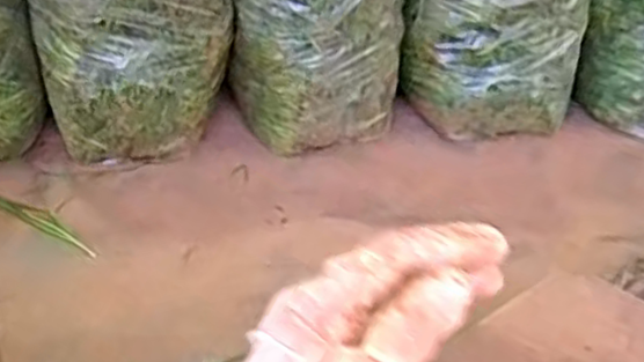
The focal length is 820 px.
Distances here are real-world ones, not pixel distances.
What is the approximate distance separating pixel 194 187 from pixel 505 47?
23.19 inches

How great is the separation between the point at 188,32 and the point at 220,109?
0.744ft

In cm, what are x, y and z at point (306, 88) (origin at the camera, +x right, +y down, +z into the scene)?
(-3.0, -15.8, 139.7)

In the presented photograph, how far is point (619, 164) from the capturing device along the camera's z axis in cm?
152.8

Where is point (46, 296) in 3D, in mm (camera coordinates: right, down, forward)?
(-390, 164, 1119)

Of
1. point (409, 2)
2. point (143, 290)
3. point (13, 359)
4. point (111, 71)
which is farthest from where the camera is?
point (409, 2)

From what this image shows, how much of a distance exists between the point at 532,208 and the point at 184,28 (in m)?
0.650

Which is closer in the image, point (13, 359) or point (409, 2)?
point (13, 359)

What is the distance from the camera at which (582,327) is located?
2.091 feet

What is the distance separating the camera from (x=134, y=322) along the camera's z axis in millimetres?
1102

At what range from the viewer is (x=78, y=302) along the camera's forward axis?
1.111 meters

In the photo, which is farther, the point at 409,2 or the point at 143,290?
the point at 409,2

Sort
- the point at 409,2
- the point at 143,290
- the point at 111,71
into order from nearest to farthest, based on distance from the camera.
the point at 143,290, the point at 111,71, the point at 409,2

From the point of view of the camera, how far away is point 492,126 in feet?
5.018

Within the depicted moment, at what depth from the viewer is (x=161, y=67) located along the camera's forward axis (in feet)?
4.492

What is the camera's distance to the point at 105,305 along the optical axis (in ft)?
3.653

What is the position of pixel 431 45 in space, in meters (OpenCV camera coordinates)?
(0.188, -0.242, 1.492)

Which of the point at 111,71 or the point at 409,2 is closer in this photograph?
the point at 111,71

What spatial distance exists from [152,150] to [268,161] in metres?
0.209

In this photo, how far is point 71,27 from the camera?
1.308 metres

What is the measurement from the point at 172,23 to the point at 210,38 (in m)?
0.072

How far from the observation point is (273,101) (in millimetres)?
1425

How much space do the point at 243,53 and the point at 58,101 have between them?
336 mm
